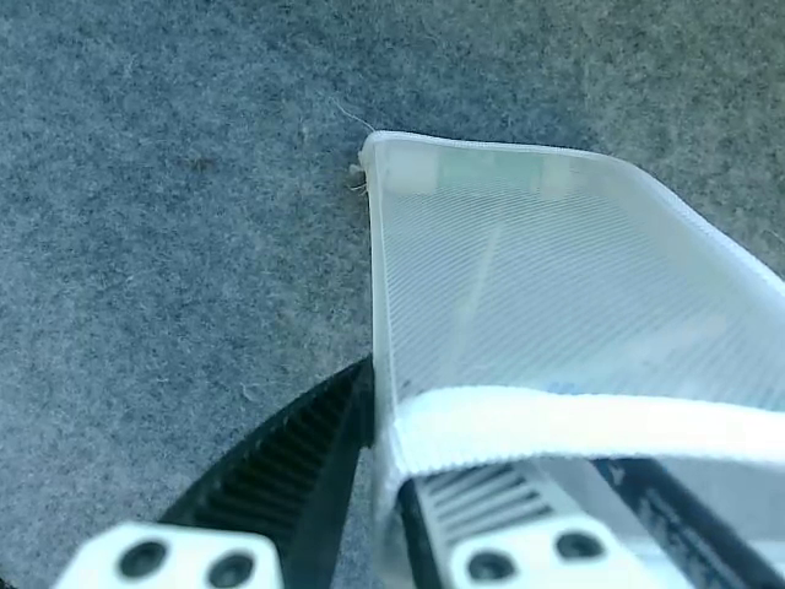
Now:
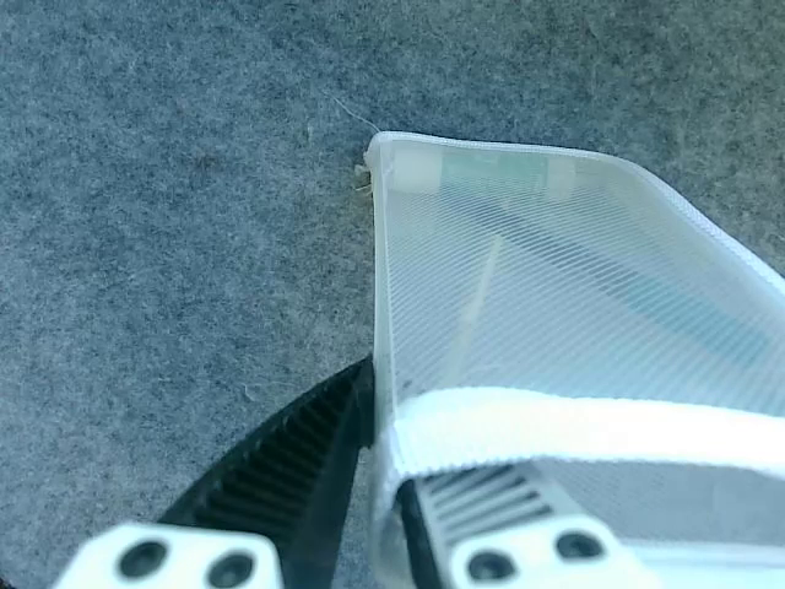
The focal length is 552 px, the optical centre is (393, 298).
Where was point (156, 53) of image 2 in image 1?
[152, 56]
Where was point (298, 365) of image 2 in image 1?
[296, 364]
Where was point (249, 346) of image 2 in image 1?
[247, 347]
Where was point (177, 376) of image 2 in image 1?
[175, 376]
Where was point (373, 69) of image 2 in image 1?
[367, 69]
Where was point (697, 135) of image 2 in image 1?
[690, 133]
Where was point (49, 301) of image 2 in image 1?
[48, 303]
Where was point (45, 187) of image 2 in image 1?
[43, 190]
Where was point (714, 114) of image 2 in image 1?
[707, 111]
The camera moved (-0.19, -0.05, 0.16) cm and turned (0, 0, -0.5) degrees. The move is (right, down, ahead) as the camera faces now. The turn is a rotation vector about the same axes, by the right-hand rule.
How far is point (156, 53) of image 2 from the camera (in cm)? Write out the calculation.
In image 1: (152, 56)
Lens distortion: small
Without the rotation = (152, 56) rotated by (0, 0, 0.5) degrees = (154, 54)
Shift in x = 154 − 156 = -2 px, too small to triangulate
Depth by eye ≈ 26.9 cm
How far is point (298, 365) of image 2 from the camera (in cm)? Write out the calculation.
In image 1: (296, 364)
Lens distortion: small
Without the rotation = (296, 364) rotated by (0, 0, 0.5) degrees = (295, 363)
Shift in x = 295 − 298 = -3 px, too small to triangulate
Depth by eye ≈ 27.2 cm
